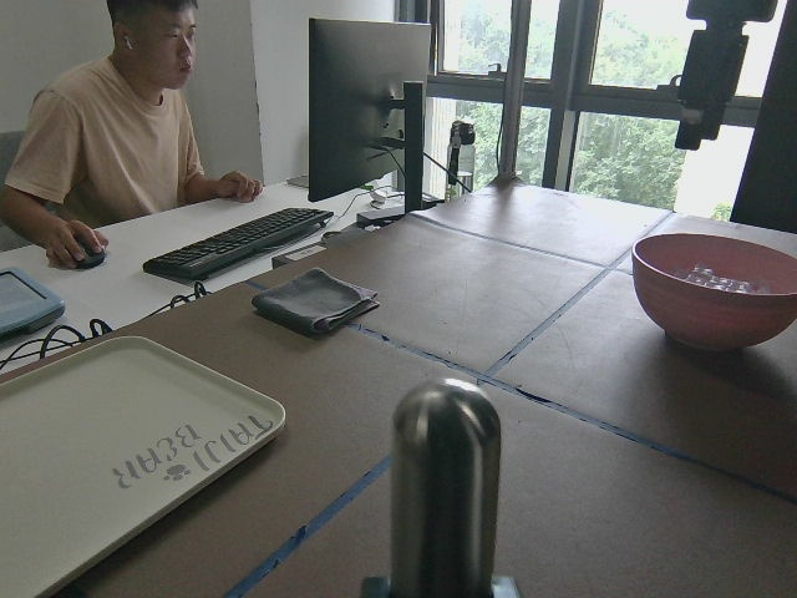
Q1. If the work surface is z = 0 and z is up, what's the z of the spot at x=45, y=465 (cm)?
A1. 0.0 centimeters.

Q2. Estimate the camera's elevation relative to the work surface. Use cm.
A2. 33.7 centimeters.

